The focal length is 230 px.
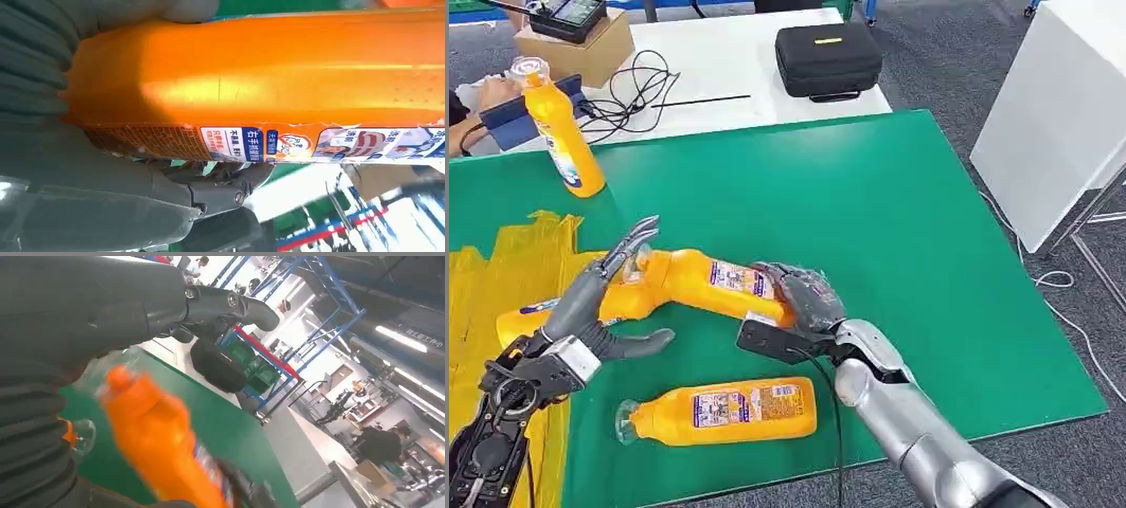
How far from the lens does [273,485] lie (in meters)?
0.67

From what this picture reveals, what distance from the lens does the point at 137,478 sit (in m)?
0.37

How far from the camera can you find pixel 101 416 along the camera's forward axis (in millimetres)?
426
